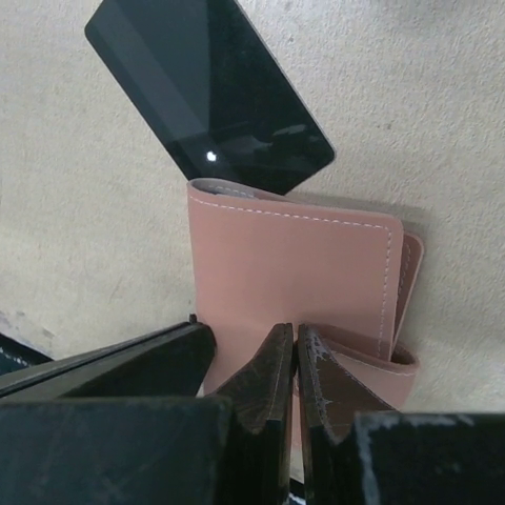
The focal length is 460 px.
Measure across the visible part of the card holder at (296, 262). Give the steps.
Actual span: about 7.7 cm
Edge pixels: (195, 284), (407, 300)
Apparent span = sqrt((407 - 195)^2 + (300 - 284)^2) = 213 px
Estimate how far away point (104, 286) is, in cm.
21.2
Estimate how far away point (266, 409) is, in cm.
7.7
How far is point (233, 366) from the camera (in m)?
0.18
